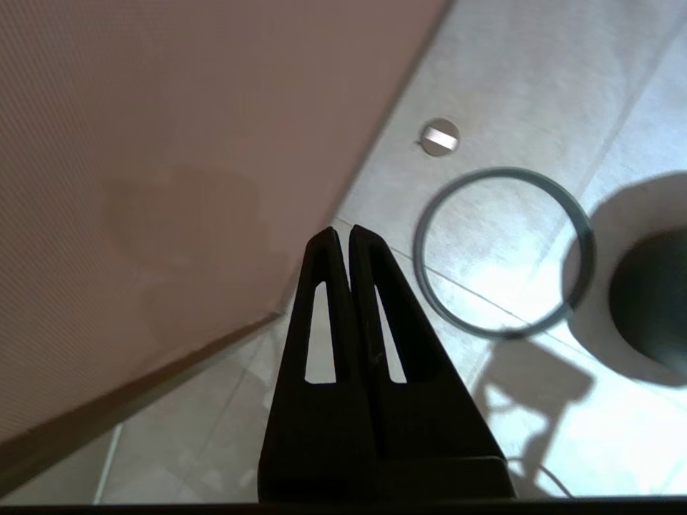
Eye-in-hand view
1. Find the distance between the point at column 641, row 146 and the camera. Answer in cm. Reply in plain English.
From where the picture was taken, the point at column 641, row 146 is about 73.6 cm away.
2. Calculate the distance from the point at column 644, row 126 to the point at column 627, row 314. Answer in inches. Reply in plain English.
Between the point at column 644, row 126 and the point at column 627, row 314, the distance is 11.3 in.
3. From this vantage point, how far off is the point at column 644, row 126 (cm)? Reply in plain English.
The range from the camera to the point at column 644, row 126 is 73.7 cm.
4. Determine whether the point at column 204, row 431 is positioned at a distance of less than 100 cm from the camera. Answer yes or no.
yes
